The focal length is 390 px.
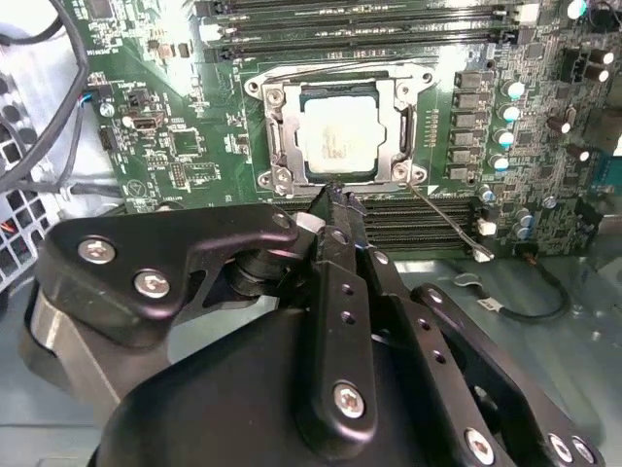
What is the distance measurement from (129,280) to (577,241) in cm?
27.7

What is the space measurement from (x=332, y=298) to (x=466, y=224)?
7.31 inches

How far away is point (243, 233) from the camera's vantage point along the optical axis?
9.7 cm

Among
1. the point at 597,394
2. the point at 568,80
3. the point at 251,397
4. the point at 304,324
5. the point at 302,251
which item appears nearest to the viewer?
the point at 251,397

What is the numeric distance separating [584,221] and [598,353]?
83 millimetres

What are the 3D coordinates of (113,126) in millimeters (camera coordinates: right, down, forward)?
(-117, -62, 228)

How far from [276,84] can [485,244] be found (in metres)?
0.156

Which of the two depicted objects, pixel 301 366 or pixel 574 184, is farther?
pixel 574 184

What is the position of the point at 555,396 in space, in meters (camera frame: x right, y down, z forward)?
(0.114, 0.076, 0.176)

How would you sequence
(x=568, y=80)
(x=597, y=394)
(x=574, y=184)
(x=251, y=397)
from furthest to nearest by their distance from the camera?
1. (x=574, y=184)
2. (x=568, y=80)
3. (x=597, y=394)
4. (x=251, y=397)

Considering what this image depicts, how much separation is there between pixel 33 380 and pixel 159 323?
18.8cm

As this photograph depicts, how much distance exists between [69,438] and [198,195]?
0.144 meters

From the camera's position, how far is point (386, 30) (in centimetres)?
19.3

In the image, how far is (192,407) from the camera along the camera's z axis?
57mm

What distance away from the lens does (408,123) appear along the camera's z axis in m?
0.214

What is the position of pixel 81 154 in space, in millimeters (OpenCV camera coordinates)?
(-151, -51, 253)

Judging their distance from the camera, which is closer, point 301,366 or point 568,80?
point 301,366

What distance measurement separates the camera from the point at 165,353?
0.071 meters

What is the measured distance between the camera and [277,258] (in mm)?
107

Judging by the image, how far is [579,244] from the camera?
0.824ft

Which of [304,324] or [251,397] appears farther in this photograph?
[304,324]

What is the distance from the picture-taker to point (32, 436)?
17.0cm

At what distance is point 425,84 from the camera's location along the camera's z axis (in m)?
0.204
